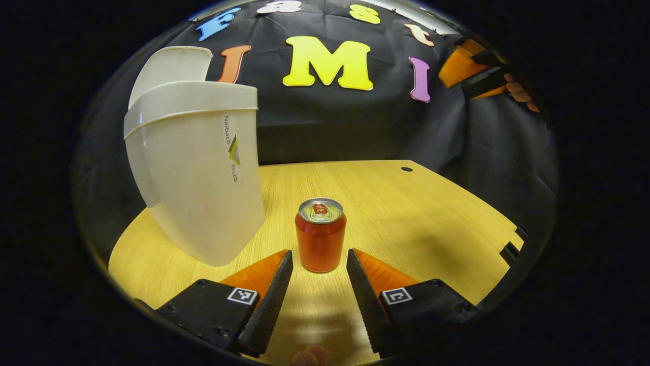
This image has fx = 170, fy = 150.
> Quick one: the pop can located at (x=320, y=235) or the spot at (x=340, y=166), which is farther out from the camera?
the spot at (x=340, y=166)
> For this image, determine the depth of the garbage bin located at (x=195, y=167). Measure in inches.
5.2 in
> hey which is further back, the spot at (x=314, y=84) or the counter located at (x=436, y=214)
the spot at (x=314, y=84)
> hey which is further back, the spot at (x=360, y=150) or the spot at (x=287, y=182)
the spot at (x=360, y=150)
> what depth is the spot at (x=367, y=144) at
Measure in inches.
24.7 in
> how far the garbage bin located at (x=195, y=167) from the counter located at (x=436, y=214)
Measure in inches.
18.5 in
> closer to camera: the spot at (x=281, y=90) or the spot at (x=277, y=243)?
the spot at (x=277, y=243)
